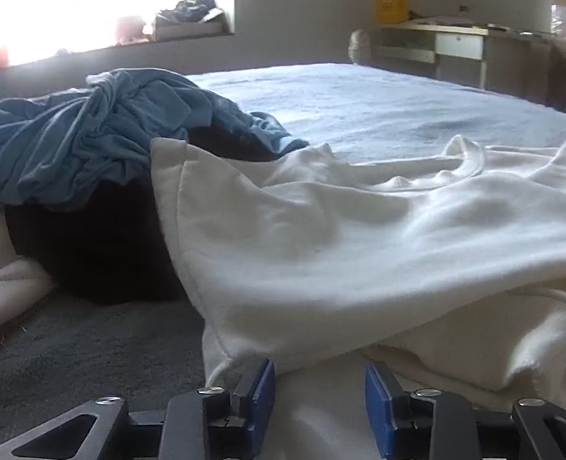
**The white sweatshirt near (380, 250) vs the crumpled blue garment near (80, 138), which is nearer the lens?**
The white sweatshirt

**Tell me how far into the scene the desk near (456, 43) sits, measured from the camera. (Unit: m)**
1.744 meters

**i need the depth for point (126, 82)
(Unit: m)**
0.357 meters

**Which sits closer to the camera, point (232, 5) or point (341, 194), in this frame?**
Point (341, 194)

